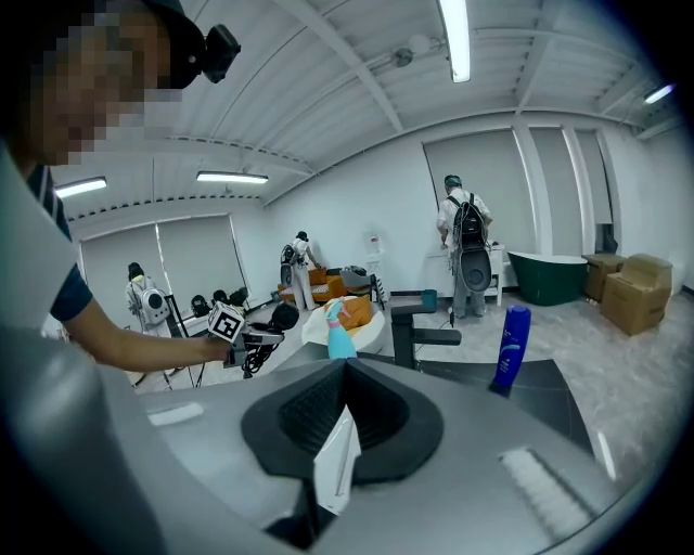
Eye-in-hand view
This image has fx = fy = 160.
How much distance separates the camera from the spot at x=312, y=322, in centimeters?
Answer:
Around 189.7 centimeters.
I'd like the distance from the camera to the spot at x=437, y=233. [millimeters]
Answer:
2403 millimeters, roughly.
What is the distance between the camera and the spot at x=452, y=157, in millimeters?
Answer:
Looks like 2011 millimeters.
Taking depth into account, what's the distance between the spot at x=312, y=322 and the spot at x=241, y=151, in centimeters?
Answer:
Approximately 267.8 centimeters.
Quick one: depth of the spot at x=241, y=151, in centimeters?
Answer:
The camera is 182.4 centimeters from the spot at x=241, y=151.
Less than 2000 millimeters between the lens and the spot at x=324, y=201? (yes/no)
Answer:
no
